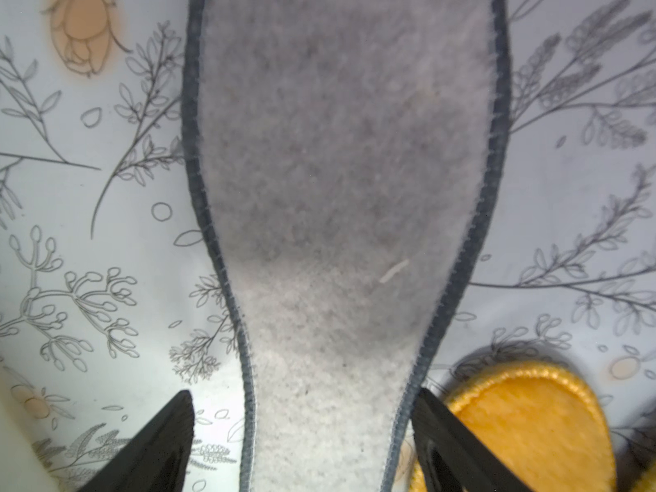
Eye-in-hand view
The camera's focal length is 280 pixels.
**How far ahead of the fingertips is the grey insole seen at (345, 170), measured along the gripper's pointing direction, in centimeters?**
1.6 cm

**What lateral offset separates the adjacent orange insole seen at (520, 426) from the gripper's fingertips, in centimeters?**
Right by 7.5 cm

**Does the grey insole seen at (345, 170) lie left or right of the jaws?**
Right

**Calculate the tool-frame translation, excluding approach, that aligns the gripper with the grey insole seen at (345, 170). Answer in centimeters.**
Right by 1.3 cm and up by 7.1 cm

